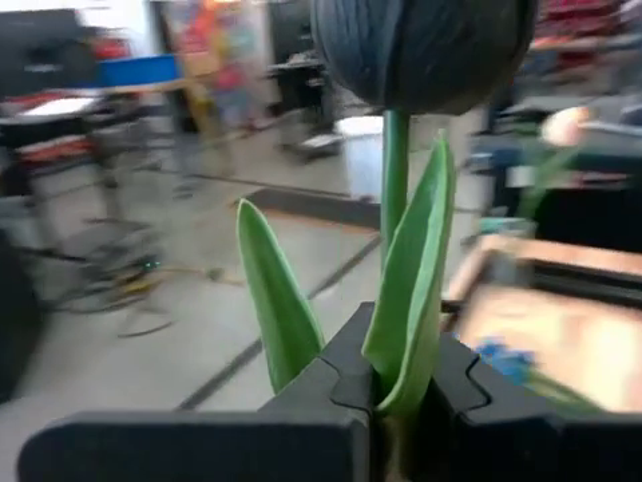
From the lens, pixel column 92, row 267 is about 282 centimeters away.
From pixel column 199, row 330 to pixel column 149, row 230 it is 143 centimeters.
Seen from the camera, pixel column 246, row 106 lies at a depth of 564 centimeters.
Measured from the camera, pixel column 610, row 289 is 64 centimeters away.
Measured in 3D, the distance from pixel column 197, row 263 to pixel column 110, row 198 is 96 centimeters.
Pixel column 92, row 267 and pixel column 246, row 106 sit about 343 centimeters from each other.
